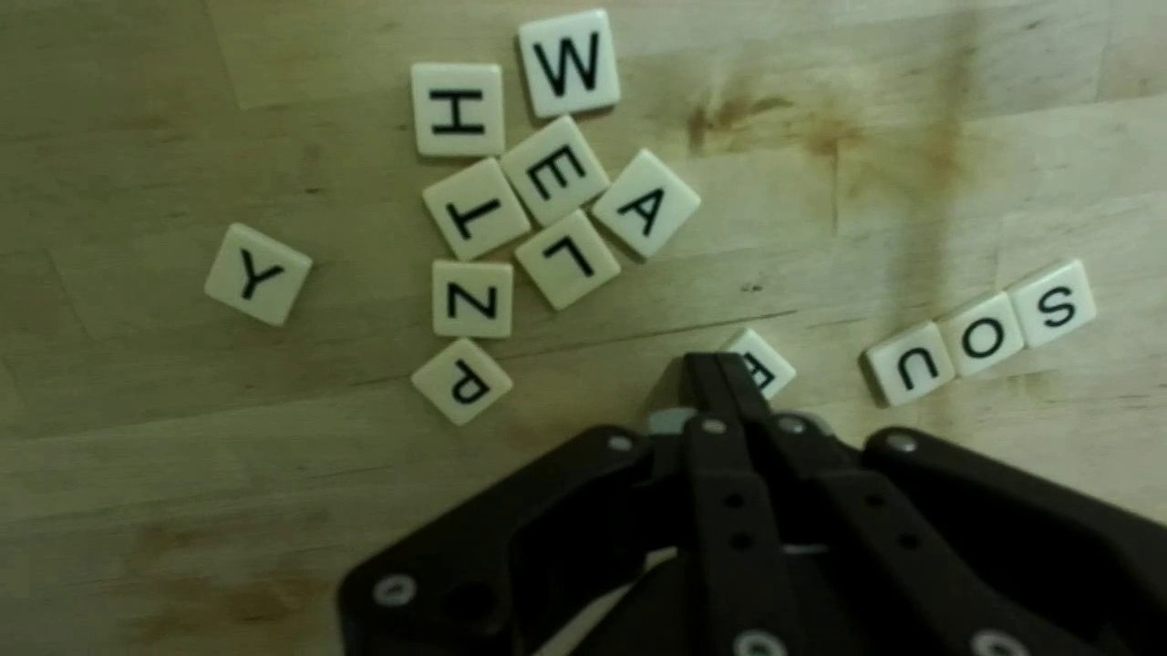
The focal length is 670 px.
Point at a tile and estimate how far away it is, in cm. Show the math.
Pixel: (257, 276)
Edge pixels: (240, 310), (273, 240)
Apparent size = sqrt((273 - 240)**2 + (310 - 240)**2) = 77 px
True size ~ 1.9 cm
Distance = focal length * true size / apparent size = 670 * 1.9 / 77 = 16.5 cm
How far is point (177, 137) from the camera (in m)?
0.144
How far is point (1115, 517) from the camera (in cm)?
10.0
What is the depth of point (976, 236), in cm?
16.5
